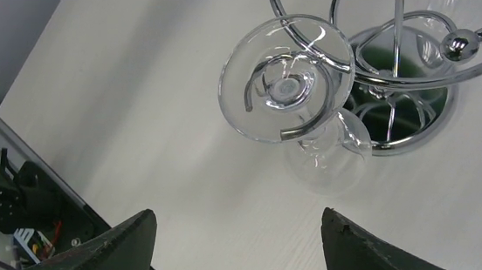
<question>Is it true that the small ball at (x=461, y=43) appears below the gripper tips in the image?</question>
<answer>no</answer>
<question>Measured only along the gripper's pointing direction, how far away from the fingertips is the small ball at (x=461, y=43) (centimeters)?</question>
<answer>4.1 cm</answer>
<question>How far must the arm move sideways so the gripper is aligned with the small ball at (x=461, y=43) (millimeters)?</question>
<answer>87 mm right</answer>
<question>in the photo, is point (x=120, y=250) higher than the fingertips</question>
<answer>no</answer>
